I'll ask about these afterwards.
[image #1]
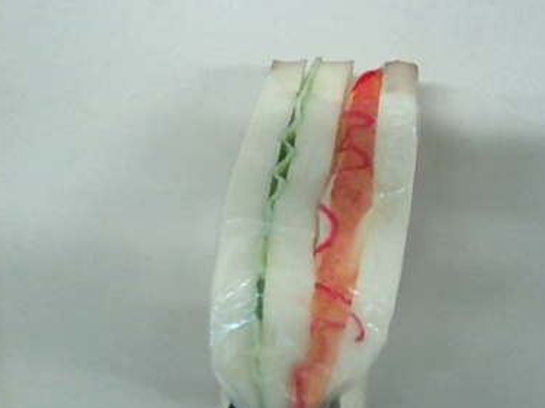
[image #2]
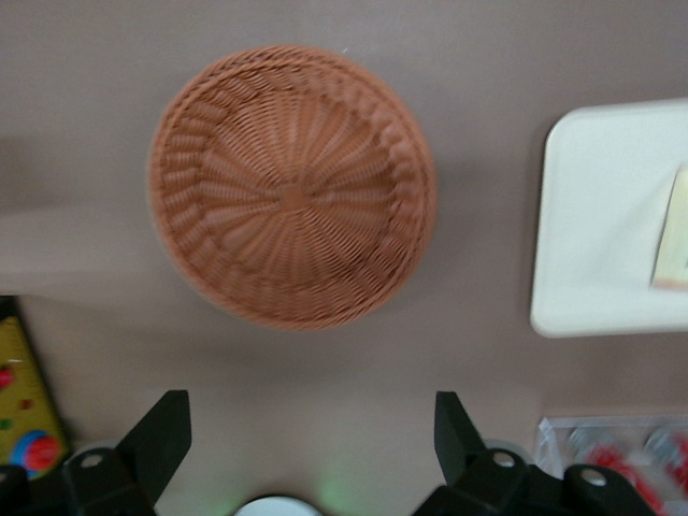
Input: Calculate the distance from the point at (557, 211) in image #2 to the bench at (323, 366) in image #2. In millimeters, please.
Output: about 350 mm
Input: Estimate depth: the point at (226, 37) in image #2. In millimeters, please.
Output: about 420 mm
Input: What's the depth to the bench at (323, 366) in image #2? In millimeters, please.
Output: about 566 mm
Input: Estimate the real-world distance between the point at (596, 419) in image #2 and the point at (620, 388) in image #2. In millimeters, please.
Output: about 57 mm
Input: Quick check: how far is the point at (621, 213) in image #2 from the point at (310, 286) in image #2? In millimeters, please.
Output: about 370 mm
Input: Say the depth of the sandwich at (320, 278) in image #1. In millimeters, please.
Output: about 126 mm
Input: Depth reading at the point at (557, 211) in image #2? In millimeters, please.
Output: about 473 mm
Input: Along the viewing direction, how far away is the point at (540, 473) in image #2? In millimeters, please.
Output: about 105 mm
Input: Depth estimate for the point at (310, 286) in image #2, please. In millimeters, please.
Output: about 511 mm
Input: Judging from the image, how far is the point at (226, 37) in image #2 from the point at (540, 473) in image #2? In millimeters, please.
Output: about 457 mm
